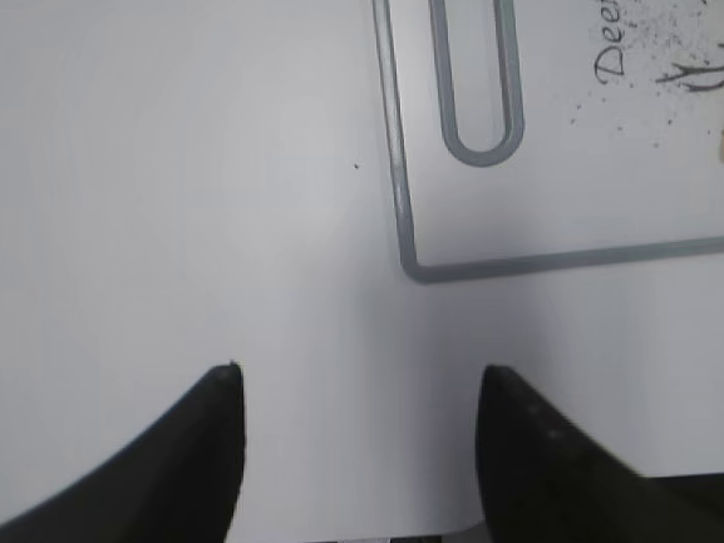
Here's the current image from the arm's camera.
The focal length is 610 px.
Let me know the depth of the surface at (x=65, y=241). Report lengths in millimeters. 331 millimeters from the camera.
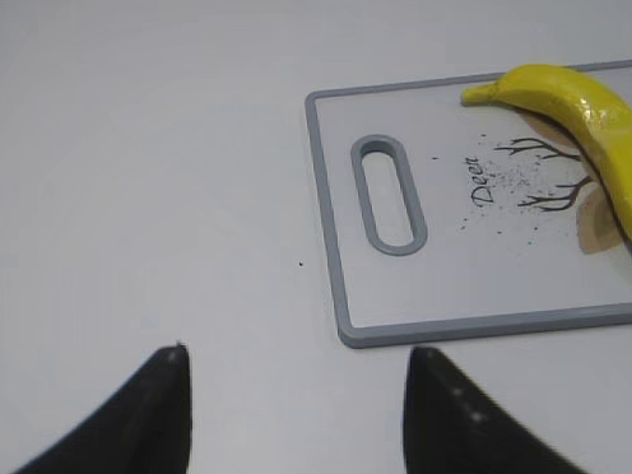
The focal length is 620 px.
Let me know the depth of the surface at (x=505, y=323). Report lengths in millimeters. 372 millimeters from the camera.
